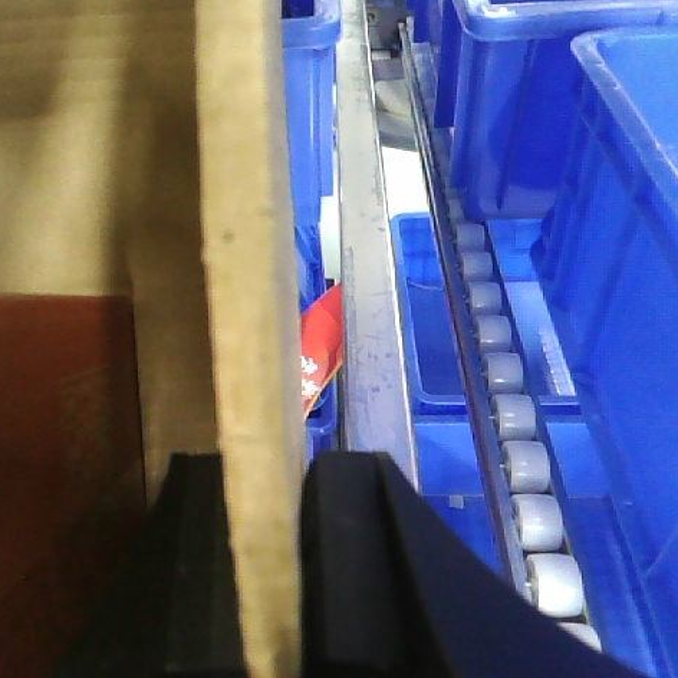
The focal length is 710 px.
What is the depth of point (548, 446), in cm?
43.8
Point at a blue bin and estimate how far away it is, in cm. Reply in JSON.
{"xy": [638, 265], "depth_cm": 37.2}
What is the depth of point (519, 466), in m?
0.410
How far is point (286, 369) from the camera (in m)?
0.073
